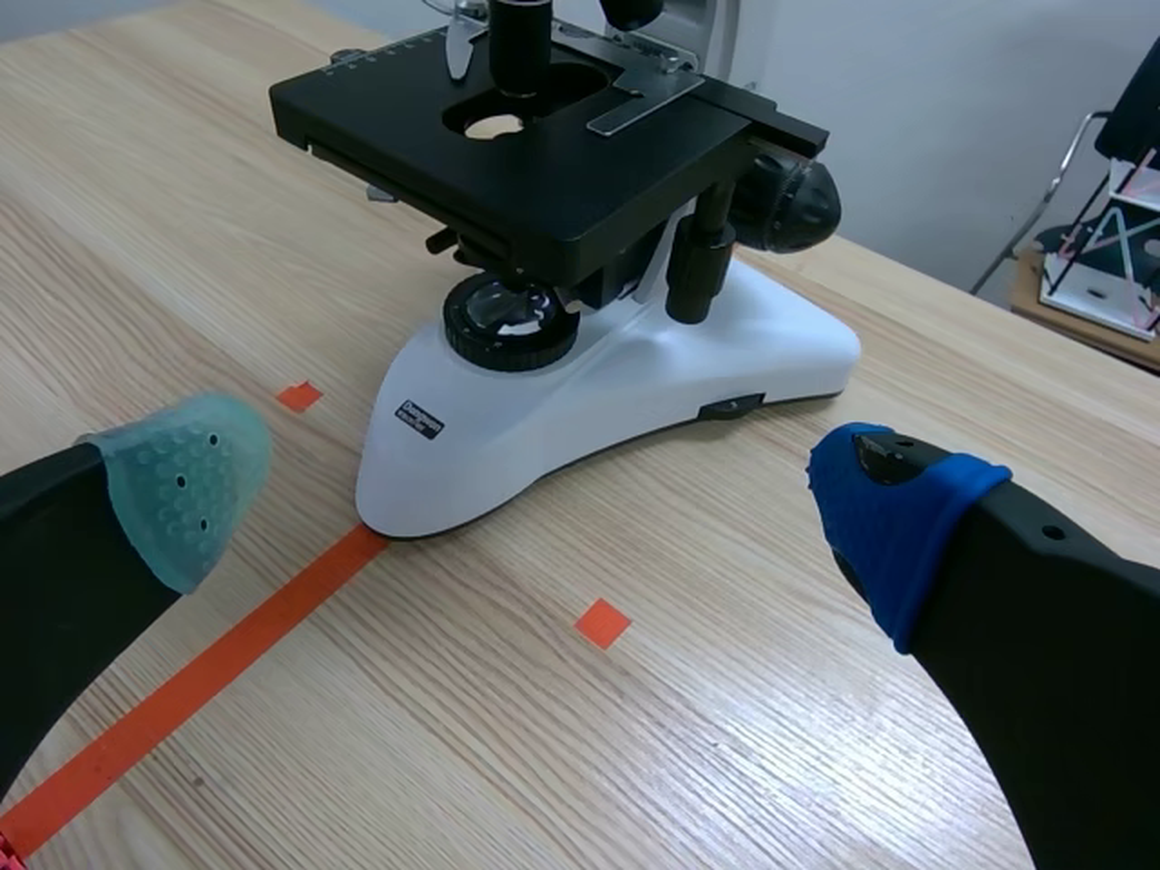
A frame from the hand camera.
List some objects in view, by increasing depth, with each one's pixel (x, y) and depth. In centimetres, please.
1. white and black microscope: [600, 191], 22.7 cm
2. orange tape strip: [58, 800], 26.0 cm
3. orange tape square: [602, 622], 33.0 cm
4. orange tape square: [299, 397], 40.1 cm

